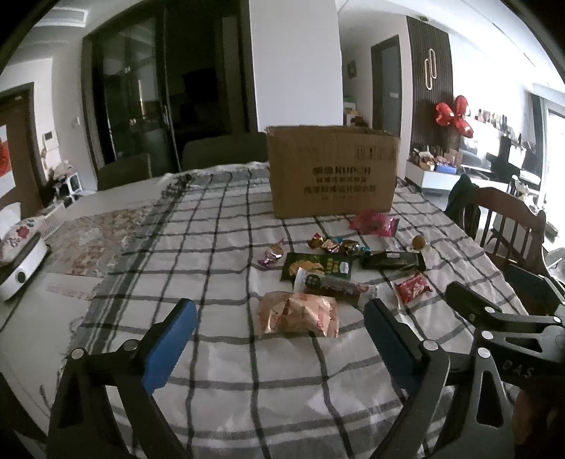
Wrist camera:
If someone looks at this photo as it is, which side, left or right, should they search for the pink bag located at (374, 222)?
right

Moving the dark long pack located at (392, 261) which way, right or left, would make it more off-centre in the picture?
right

The left gripper takes the open cardboard box located at (332, 173) and the right gripper takes the tan foil bag located at (298, 314), both held across their width. Which gripper is closed further, right arm or left arm?
right arm

Suppose the dark long pack located at (392, 261) moved straight down the image without any sideways drift. Would it end up in the left half of the frame?
no

